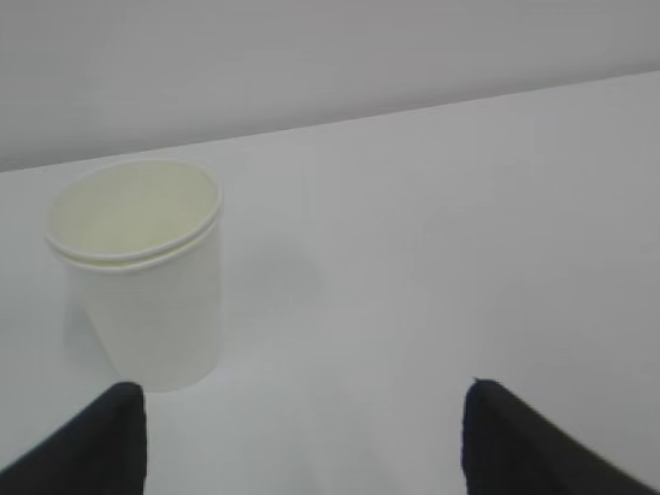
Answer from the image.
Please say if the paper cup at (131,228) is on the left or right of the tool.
left
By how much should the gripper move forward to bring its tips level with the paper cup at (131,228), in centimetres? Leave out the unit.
16.3
